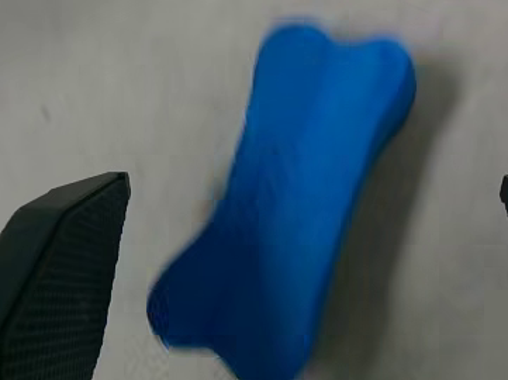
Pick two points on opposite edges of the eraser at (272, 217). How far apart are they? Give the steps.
Actual size ~ 6.6 cm
Opposite edges: (217, 355), (344, 40)
Size in pixels = sqrt((344 - 217)**2 + (355 - 40)**2) = 340 px
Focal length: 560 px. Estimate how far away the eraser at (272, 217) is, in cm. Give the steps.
Distance from the camera = focal length * actual size / size in pixels = 560 * 6.6 / 340 = 10.9 cm
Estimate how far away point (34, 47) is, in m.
0.15
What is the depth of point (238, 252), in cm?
10.5
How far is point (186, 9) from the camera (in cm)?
14.1
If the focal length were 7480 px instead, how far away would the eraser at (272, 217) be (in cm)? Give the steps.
Distance from the camera = focal length * actual size / size in pixels = 7480 * 6.6 / 340 = 145.2 cm
